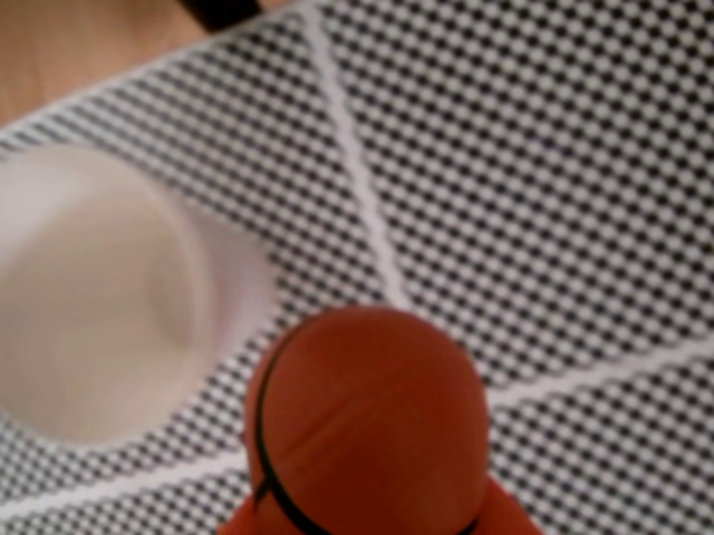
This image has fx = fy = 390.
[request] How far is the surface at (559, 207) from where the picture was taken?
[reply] 19.0cm.
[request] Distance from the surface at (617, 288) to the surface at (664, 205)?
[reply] 4.5cm.
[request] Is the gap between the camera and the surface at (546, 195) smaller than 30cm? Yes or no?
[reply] Yes.
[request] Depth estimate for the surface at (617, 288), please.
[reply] 18.9cm.
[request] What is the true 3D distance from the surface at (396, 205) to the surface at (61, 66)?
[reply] 96.6cm.
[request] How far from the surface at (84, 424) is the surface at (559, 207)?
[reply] 21.3cm.
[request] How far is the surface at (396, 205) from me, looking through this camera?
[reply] 20.0cm.
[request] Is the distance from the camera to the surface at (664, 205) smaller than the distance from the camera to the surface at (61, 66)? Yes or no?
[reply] Yes.
